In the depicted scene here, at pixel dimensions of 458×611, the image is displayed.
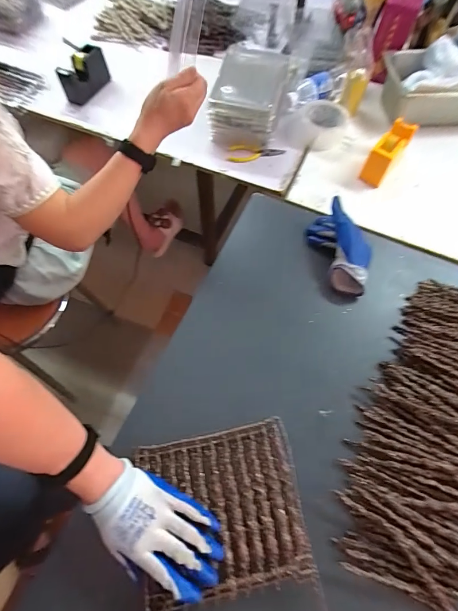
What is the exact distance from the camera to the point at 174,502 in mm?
435

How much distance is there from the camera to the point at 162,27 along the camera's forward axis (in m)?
0.947

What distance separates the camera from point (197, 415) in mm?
740

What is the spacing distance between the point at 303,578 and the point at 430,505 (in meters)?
0.194

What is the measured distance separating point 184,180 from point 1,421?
1.110 m

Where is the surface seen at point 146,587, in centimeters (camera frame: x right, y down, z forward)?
(-10.0, 34.1, 40.9)

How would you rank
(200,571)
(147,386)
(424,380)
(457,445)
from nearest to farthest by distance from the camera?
(200,571)
(457,445)
(424,380)
(147,386)

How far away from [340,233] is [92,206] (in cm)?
43.9

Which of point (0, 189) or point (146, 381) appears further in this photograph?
point (146, 381)

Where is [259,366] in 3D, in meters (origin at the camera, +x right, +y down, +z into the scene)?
(0.065, 0.129, 0.720)

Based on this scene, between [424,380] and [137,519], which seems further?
[424,380]

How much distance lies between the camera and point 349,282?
608 millimetres

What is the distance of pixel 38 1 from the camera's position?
94.5 centimetres

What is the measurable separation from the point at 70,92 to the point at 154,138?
1.553 ft

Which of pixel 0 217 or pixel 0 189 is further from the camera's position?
pixel 0 217

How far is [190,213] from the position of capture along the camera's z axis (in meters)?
1.384

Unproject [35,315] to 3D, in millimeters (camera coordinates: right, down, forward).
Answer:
(-539, 28, 941)

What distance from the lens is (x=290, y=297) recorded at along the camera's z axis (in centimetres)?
65.7

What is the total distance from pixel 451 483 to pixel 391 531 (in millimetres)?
110

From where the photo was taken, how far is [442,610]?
415mm

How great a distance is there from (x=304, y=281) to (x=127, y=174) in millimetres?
367

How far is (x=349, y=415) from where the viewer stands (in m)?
0.535

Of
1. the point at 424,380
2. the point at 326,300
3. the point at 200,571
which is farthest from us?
the point at 326,300
